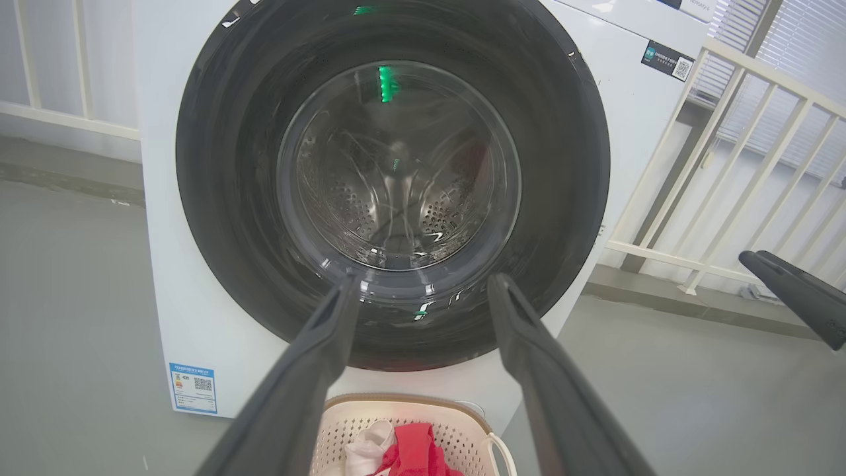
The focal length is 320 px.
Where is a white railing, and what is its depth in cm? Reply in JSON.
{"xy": [700, 265], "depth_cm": 156.0}
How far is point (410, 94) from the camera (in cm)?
36.7
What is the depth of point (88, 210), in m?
1.051
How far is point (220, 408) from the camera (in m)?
0.540
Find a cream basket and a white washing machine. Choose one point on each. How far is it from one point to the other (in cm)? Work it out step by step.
Cream basket: at (465, 437), depth ≈ 55.2 cm
White washing machine: at (398, 141), depth ≈ 40.7 cm
Offset across the image ≈ 47.0 cm
Depth offset = 55.2 - 40.7 = 14.5 cm
Straight-line distance = √(offset across the image² + depth offset²) = √(47.0² + 14.5²) = 49.2 cm
